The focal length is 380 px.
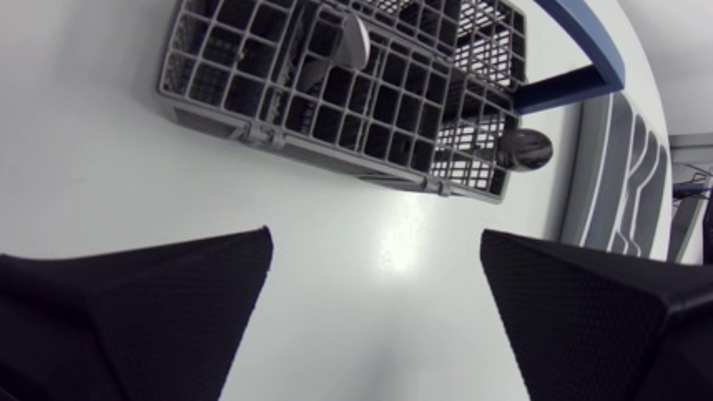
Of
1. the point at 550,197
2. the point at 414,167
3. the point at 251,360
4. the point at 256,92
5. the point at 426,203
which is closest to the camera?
the point at 256,92

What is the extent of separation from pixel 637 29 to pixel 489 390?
31.82 inches

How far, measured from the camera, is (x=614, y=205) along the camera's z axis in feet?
1.47

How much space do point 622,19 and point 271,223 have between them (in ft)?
2.41

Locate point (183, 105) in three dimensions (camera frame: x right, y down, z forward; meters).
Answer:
(-0.078, -0.040, 0.152)

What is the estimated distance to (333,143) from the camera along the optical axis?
184mm

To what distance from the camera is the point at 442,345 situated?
378mm

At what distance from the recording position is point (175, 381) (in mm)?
62

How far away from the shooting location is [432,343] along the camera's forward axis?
37.3 centimetres

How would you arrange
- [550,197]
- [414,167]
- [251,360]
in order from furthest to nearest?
[550,197] → [251,360] → [414,167]

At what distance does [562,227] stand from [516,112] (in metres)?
0.29

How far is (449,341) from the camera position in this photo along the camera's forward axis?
1.255ft

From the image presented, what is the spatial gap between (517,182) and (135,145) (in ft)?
1.28

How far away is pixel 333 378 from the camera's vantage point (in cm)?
32.7

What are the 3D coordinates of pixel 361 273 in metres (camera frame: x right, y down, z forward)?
(0.004, 0.065, 0.331)

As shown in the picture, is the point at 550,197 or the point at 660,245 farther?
the point at 660,245

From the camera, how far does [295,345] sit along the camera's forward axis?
1.015 ft

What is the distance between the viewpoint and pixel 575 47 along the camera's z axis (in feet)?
1.51

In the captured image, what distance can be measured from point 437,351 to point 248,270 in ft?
1.09

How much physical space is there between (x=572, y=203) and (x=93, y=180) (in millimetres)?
524

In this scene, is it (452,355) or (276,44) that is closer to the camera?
(276,44)

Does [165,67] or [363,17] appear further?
[363,17]

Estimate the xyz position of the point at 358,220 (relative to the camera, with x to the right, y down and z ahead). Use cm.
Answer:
(0.1, 1.7, 32.6)
